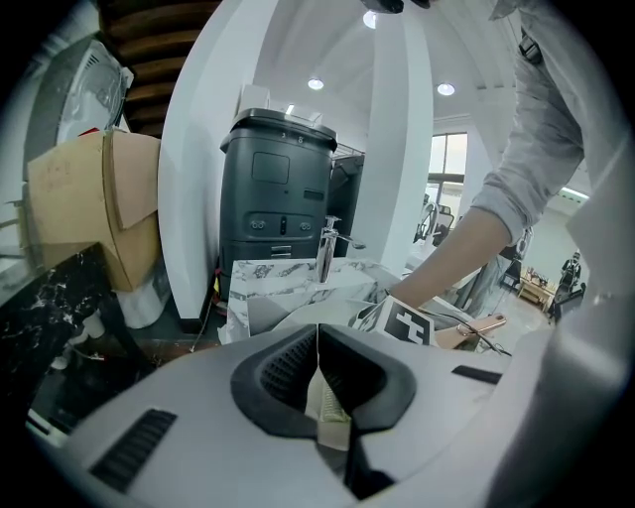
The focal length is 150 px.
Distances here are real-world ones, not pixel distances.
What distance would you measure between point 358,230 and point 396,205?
0.248 m

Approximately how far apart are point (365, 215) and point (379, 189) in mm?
147

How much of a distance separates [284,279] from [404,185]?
0.578 m

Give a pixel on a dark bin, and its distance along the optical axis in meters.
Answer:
(278, 197), 0.654 meters

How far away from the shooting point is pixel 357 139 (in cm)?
439.6

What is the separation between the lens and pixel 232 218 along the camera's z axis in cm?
61.5

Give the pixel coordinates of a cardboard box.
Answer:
(89,197)

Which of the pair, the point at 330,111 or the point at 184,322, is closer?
the point at 184,322

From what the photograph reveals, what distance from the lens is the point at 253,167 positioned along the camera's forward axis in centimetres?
56.5

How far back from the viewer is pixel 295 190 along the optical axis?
0.679 metres

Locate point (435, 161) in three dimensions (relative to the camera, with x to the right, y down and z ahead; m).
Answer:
(4.282, -3.271, 4.136)

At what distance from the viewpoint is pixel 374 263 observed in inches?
20.01

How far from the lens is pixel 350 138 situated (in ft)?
14.277

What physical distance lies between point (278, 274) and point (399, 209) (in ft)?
1.740

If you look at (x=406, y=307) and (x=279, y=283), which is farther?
(x=279, y=283)

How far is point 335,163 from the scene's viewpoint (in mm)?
1059

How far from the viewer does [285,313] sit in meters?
0.351

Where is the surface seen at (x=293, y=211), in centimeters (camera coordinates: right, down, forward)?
(-11.8, -19.1, 71.1)

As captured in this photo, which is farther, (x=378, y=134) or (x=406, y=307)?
(x=378, y=134)

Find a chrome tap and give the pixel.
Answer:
[326,252]
